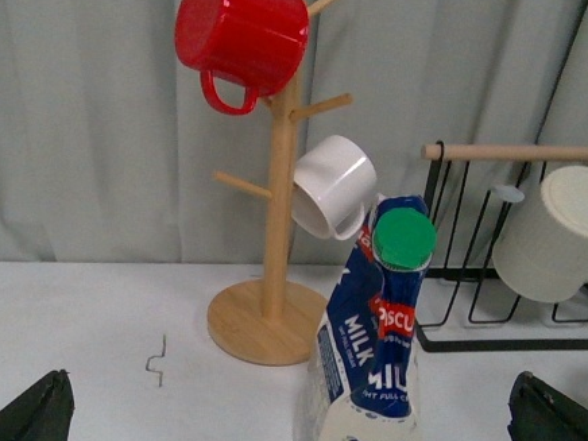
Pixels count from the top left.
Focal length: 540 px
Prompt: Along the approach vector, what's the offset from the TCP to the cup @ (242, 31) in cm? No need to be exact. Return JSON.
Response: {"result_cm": 29}

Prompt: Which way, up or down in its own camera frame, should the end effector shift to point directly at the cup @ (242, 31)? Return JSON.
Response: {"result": "up"}

